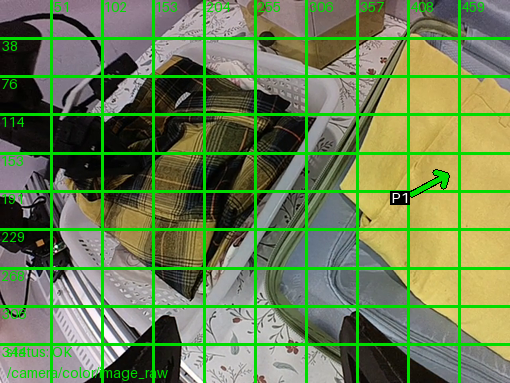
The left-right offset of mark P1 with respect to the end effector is 0.192 m to the right.
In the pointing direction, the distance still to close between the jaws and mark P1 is 0.150 m.
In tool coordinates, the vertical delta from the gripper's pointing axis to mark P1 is 0.003 m up.
